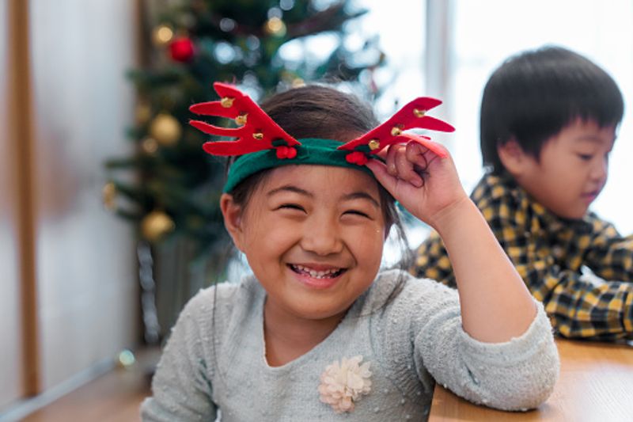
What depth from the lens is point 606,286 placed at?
3.64ft

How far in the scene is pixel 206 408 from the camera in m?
1.21

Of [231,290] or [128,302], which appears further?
[128,302]

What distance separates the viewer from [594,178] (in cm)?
123

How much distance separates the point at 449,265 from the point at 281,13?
5.14ft

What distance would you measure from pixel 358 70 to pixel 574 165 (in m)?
1.42

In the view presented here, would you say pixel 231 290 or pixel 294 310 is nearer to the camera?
pixel 294 310

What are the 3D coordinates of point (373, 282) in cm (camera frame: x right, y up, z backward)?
(8, -10, -107)

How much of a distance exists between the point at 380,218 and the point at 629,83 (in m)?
2.35

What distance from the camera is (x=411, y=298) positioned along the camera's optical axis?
101 cm

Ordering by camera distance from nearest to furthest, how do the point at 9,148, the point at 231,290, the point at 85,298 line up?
the point at 231,290 → the point at 9,148 → the point at 85,298

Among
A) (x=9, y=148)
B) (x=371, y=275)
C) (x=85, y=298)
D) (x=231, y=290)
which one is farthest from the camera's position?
(x=85, y=298)

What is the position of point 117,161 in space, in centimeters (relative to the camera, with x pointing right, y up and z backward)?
(-76, 19, -275)

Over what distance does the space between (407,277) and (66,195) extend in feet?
6.23

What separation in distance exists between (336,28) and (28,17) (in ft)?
3.43

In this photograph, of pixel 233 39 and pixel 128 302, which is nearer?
pixel 233 39

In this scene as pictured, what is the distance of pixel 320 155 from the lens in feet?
3.19

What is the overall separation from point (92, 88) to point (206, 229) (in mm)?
760

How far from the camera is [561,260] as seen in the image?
125cm

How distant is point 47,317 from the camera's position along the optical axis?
2553 mm

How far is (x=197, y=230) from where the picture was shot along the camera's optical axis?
2.60m

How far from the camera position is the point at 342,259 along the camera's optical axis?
38.6 inches

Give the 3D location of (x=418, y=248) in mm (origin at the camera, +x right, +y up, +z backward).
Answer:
(189, -69, -1344)
